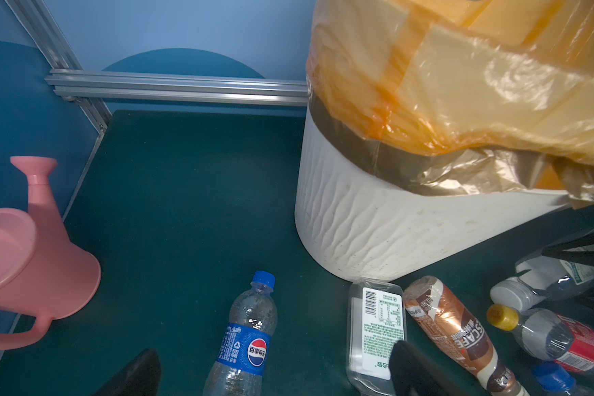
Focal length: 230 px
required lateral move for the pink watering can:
left
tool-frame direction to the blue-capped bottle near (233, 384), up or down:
down
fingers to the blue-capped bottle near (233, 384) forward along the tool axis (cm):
8.6
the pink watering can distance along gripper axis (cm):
12.5
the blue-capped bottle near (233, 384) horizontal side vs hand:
left
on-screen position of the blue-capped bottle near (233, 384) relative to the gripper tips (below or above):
below
